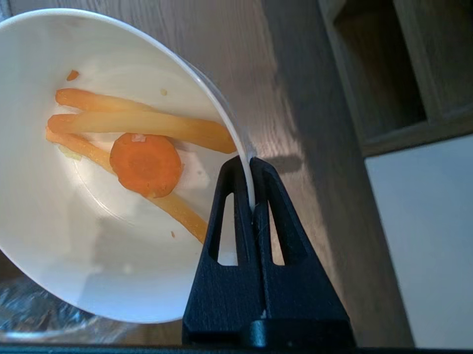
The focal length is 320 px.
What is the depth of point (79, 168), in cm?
16.2
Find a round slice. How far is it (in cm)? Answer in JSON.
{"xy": [145, 162], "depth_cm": 13.8}
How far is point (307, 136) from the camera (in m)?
0.54
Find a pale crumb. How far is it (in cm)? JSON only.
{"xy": [69, 153], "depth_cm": 15.6}
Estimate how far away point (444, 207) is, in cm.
29.7
